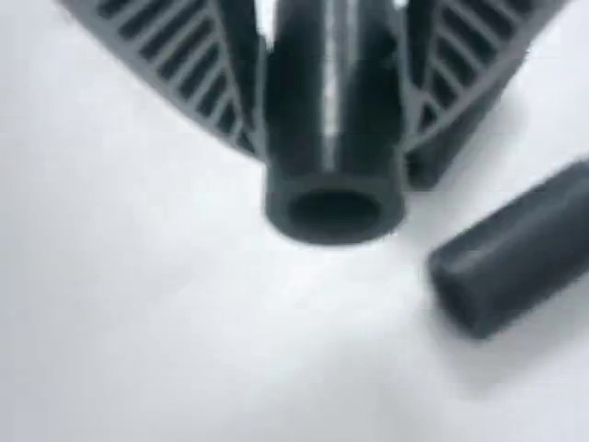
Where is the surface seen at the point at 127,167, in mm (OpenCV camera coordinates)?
(-68, -20, 177)

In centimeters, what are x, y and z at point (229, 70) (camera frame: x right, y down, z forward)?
(-1.0, -2.5, 7.3)

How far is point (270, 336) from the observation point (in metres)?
0.21

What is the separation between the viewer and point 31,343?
0.23 metres

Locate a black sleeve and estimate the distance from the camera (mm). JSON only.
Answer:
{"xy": [333, 184], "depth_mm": 79}

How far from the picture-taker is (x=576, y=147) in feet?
0.49

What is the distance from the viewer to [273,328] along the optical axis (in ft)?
0.67

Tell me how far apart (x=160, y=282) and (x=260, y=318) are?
51 mm

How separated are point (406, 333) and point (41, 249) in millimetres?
178

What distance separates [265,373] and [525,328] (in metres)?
0.13

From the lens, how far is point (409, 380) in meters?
0.21

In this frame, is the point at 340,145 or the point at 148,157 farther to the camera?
the point at 148,157

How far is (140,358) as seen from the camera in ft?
0.74

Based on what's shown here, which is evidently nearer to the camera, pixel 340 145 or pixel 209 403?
pixel 340 145

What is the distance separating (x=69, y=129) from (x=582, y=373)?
0.25 meters

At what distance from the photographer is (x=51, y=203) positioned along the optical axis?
0.19m

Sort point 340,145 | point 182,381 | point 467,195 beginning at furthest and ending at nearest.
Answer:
point 182,381, point 467,195, point 340,145

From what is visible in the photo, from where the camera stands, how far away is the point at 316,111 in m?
0.08
